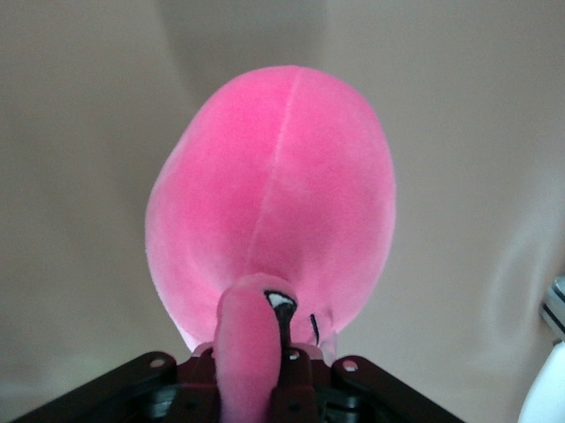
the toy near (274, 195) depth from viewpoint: 152 mm
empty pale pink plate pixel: not in view
